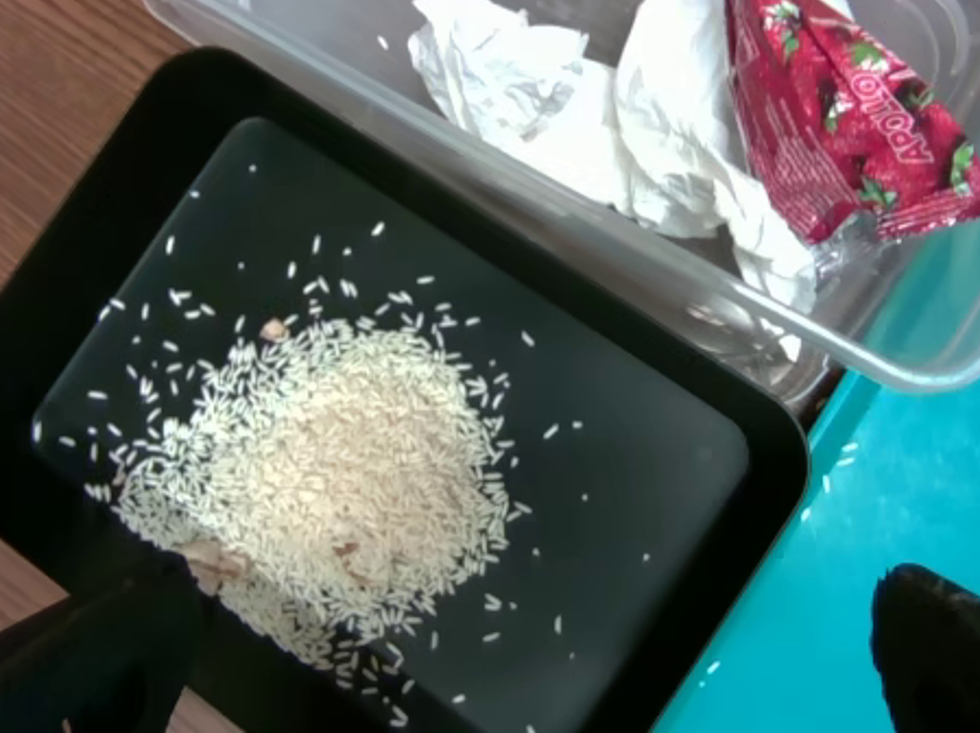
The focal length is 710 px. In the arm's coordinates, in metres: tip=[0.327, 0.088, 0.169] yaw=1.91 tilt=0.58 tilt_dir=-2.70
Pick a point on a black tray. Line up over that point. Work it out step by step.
Black tray: pixel (210, 92)
Going straight down, the gripper lands at: (568, 488)
Error right in the picture ~ -0.138 m
Error up in the picture ~ 0.150 m
Picture right, in the arm's axes = (cos(yaw), sin(yaw)) = (cos(1.91), sin(1.91)) = (-0.333, 0.943)
Picture up, in the arm's axes = (-sin(yaw), cos(yaw)) = (-0.943, -0.333)
Move = error right * picture right + error up * picture up = -0.138 * (-0.333, 0.943) + 0.150 * (-0.943, -0.333) = (-0.095, -0.180) m
Target = tip + move = (0.327, 0.088) + (-0.095, -0.180) = (0.232, -0.092) m
Distance to move = sqrt((-0.095)**2 + (-0.180)**2) = 0.204 m
Lined up before the move (within 0.02 m)? 0.204 >= 0.02, so no
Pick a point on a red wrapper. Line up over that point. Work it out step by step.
Red wrapper: pixel (858, 147)
Going straight down, the gripper lands at: (568, 488)
Error right in the picture ~ 0.088 m
Error up in the picture ~ 0.106 m
Picture right, in the arm's axes = (cos(yaw), sin(yaw)) = (cos(1.91), sin(1.91)) = (-0.333, 0.943)
Picture up, in the arm's axes = (-sin(yaw), cos(yaw)) = (-0.943, -0.333)
Move = error right * picture right + error up * picture up = 0.088 * (-0.333, 0.943) + 0.106 * (-0.943, -0.333) = (-0.129, 0.048) m
Target = tip + move = (0.327, 0.088) + (-0.129, 0.048) = (0.198, 0.136) m
Distance to move = sqrt((-0.129)**2 + 0.048**2) = 0.138 m
Lined up before the move (within 0.02 m)? 0.138 >= 0.02, so no
